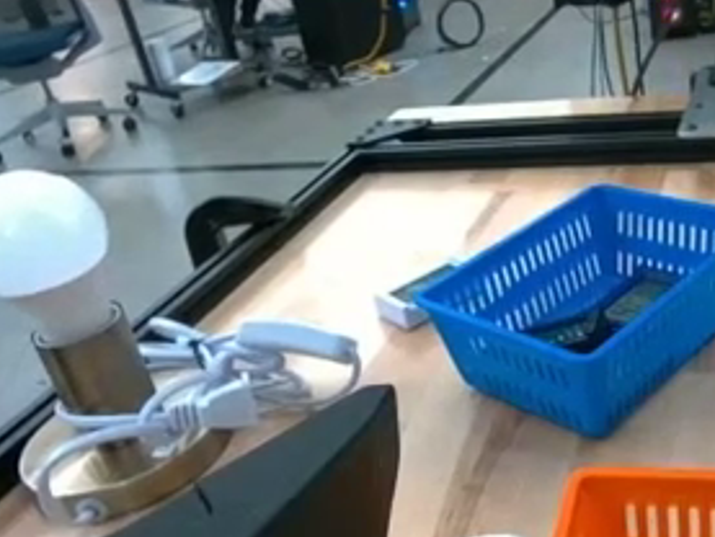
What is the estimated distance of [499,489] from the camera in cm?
35.9

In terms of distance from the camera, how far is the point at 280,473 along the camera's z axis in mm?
81

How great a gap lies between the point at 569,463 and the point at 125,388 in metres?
0.211

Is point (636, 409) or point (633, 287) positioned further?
point (633, 287)

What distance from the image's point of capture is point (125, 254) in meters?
3.207

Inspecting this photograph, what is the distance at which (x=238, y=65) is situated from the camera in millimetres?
4788

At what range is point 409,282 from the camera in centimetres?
52.7

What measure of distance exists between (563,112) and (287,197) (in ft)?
0.896

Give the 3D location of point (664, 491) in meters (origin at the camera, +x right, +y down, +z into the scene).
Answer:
(0.098, 0.072, 0.256)

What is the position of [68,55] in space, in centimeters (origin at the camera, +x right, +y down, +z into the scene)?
(-129.7, -98.5, 422.1)

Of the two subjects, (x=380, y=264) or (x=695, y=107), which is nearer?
(x=380, y=264)

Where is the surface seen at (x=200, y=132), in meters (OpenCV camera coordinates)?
(-0.741, -0.665, 4.357)

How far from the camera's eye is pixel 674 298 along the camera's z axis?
0.364m

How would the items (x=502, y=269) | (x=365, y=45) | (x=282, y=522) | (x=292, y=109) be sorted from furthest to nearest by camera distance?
(x=365, y=45)
(x=292, y=109)
(x=502, y=269)
(x=282, y=522)

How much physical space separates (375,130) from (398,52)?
4.231m

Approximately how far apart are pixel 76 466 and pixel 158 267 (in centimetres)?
265.4

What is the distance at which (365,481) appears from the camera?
9.2 centimetres

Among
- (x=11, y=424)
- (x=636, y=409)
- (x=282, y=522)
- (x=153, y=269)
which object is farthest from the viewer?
(x=153, y=269)

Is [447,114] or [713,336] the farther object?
[447,114]

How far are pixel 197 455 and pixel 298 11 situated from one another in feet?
14.737

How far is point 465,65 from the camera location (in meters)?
4.281

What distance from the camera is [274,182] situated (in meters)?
3.506

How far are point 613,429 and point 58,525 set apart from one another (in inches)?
10.17
